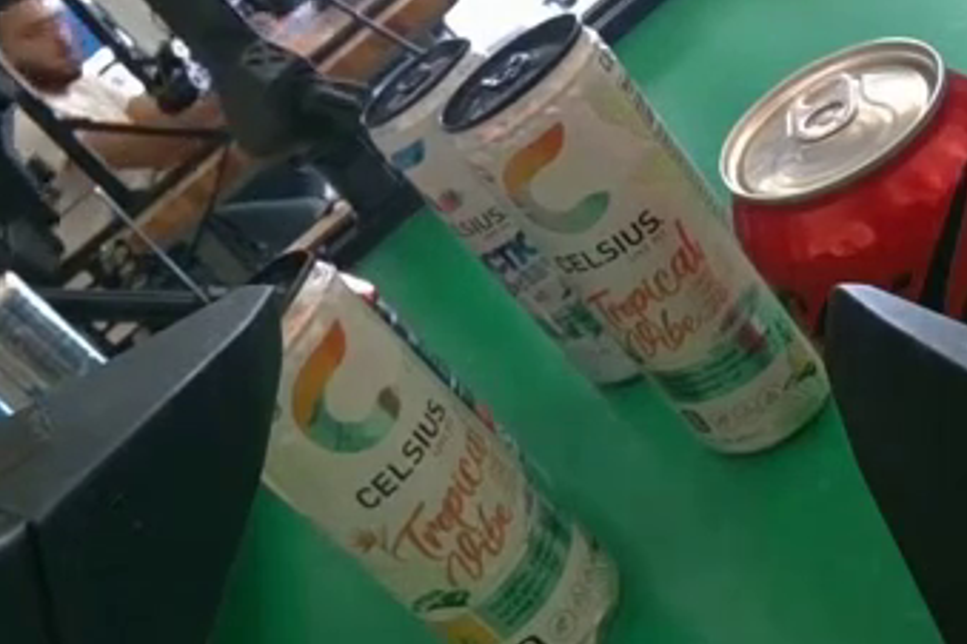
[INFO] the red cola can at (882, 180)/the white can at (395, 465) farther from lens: white can
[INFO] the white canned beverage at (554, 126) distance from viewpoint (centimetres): 27
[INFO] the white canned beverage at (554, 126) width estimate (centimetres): 5
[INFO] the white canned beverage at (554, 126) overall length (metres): 0.17
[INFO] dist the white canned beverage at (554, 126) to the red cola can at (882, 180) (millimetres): 102
